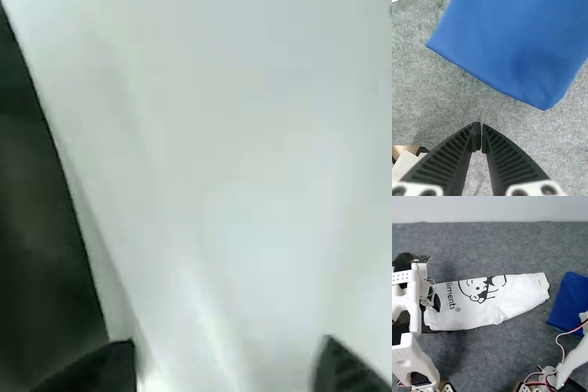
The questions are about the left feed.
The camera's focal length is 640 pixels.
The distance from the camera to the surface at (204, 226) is 12.5 centimeters.
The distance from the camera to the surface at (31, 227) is 10.9 centimeters.
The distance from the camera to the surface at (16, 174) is 10.6 centimeters.
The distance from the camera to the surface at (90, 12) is 11.9 centimeters.
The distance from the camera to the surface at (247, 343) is 13.1 centimeters.
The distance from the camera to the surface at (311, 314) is 13.3 centimeters.
